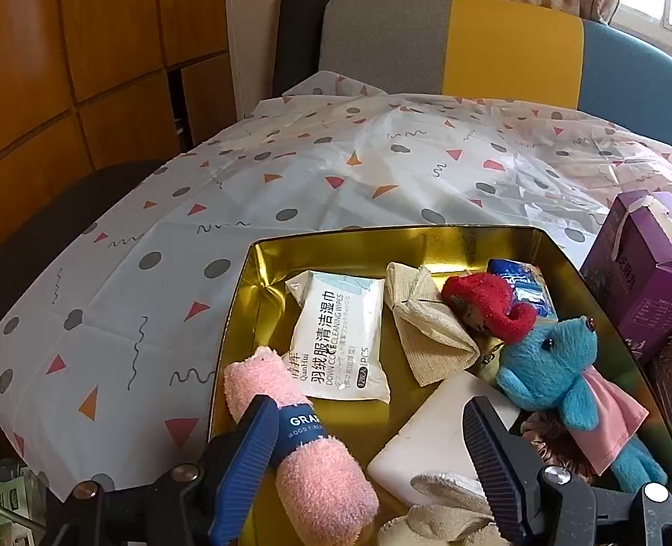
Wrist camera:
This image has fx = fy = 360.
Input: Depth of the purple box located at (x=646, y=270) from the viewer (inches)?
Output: ~7.2 in
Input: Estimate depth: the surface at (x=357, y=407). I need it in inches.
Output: ~9.4 in
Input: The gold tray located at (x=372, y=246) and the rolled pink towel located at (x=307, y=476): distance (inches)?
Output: ~8.5 in
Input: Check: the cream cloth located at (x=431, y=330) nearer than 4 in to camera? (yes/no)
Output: No
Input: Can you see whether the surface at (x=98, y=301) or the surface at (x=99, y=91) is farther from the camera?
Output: The surface at (x=99, y=91)
